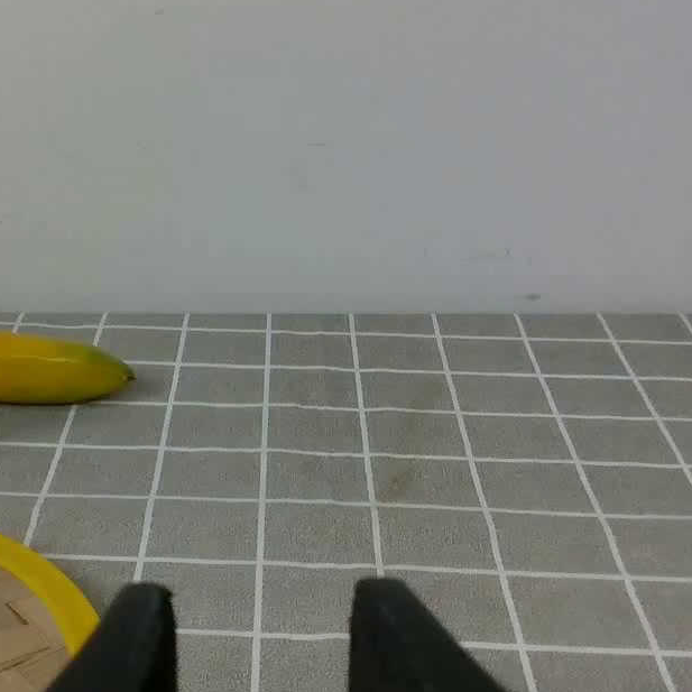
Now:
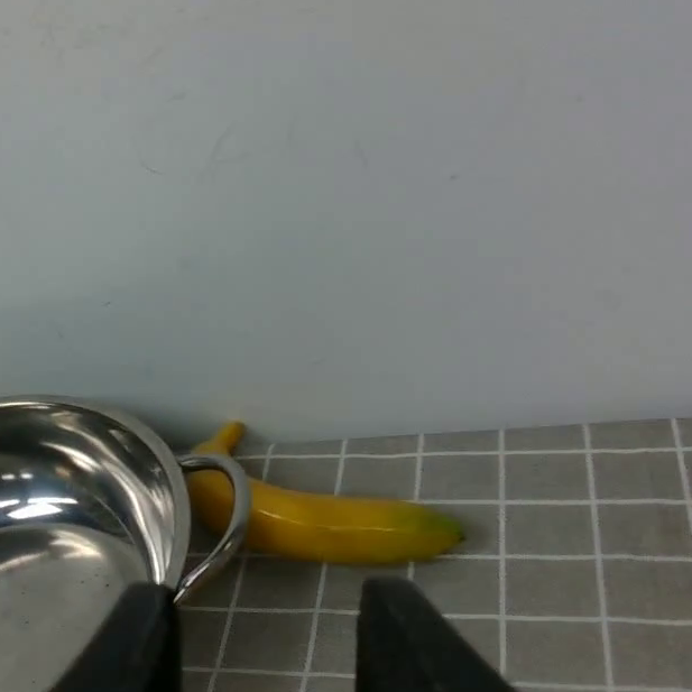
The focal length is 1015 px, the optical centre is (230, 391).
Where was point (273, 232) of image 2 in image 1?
out of view
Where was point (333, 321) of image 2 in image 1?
[21, 166]
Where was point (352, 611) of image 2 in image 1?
[0, 442]
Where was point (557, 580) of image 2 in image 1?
[223, 422]
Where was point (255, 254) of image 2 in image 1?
out of view
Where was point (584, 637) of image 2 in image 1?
[242, 463]
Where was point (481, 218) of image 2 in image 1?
[180, 60]
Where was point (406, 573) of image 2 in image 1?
[67, 414]
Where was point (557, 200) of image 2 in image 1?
[254, 49]
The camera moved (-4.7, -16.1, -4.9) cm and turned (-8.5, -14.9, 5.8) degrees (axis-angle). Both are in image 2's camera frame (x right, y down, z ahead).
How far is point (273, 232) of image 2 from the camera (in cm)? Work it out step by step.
Match in image 1: out of view, so can't triangulate
Depth by eye: about 56.9 cm
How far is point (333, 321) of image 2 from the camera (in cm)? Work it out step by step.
Match in image 1: (21, 166)
Lens distortion: small
With the camera's turn undone = (21, 166) rotated by (8.5, 14.9, -5.8) degrees = (255, 18)
Parallax in y = 18 - 321 = -303 px
Pixels from centre = 18 - 391 = -373 px
Depth = (focal length * move down - pixels from centre * move ahead) / parallax = (1015 * (-16.1) - (-373) * (-4.9)) / (-303) = (-16341.5 - 1827.7) / (-303) = -18169.2 / (-303) = 60.0 cm
